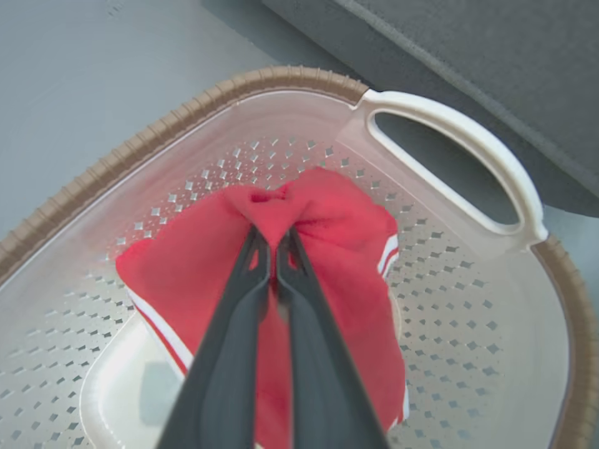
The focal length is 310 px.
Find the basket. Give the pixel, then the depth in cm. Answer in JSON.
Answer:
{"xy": [53, 206], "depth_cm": 11.0}

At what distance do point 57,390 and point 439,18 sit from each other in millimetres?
341

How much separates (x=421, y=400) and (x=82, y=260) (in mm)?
244

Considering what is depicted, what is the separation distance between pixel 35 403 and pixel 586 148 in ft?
1.239

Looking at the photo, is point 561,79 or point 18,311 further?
point 561,79

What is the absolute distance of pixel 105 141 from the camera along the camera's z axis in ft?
0.969

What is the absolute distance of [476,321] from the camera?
22.2 centimetres

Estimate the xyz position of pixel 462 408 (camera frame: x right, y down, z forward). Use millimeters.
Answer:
(104, 117, 206)

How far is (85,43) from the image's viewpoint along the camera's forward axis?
0.318m

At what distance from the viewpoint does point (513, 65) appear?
0.675 ft

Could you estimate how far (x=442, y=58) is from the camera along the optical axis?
232mm

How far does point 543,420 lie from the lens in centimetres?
16.0

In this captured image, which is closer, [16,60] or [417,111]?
[417,111]

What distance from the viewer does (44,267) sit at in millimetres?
121

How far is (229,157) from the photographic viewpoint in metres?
0.177

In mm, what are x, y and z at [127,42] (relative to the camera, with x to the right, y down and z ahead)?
(-200, -214, 328)

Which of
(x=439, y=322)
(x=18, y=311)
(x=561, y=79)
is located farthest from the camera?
(x=439, y=322)

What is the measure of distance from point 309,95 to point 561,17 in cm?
14.5
